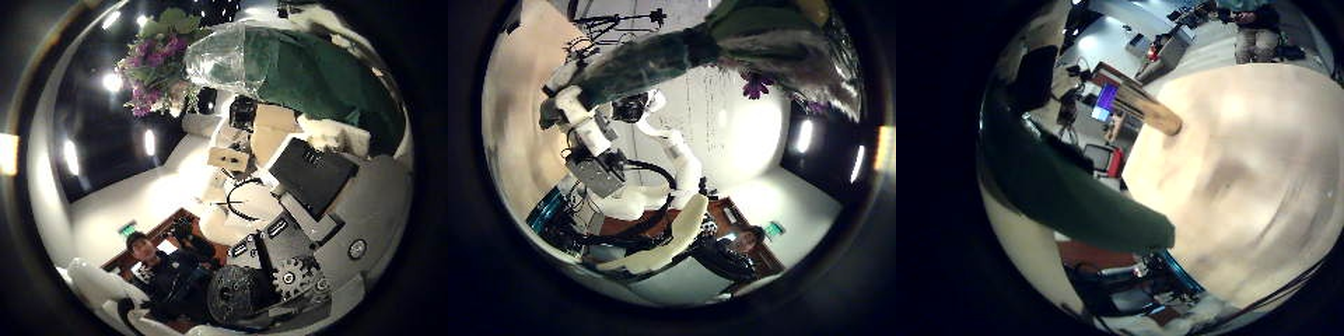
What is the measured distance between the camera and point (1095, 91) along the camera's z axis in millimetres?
2834

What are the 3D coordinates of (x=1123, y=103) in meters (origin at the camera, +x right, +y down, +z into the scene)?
(-0.130, -0.141, 0.301)

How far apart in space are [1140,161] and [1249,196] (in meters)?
0.525

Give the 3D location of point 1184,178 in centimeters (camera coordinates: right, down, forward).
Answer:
(6.7, 10.2, 33.9)

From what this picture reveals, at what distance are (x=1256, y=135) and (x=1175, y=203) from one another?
0.321m

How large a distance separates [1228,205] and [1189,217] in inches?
4.88

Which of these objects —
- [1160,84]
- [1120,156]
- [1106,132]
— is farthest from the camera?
[1160,84]

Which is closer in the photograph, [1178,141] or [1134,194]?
[1178,141]

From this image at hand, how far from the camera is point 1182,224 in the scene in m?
0.280

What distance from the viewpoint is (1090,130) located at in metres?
1.990

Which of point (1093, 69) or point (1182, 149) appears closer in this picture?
point (1182, 149)

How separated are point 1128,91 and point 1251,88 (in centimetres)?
39.6

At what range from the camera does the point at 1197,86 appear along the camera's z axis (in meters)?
0.443

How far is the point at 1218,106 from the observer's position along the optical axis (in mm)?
331

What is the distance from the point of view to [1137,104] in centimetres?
31.7

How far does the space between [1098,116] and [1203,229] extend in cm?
221.0

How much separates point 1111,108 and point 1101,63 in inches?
98.76

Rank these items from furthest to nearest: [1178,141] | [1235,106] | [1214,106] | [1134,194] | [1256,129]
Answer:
[1134,194] → [1178,141] → [1214,106] → [1235,106] → [1256,129]

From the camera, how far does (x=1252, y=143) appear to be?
219mm

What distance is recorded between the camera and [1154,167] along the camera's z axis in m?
0.479

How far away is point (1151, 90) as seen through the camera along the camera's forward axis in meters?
2.763

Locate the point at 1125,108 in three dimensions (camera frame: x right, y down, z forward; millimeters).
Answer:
(-131, -129, 319)

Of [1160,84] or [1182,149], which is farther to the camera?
[1160,84]
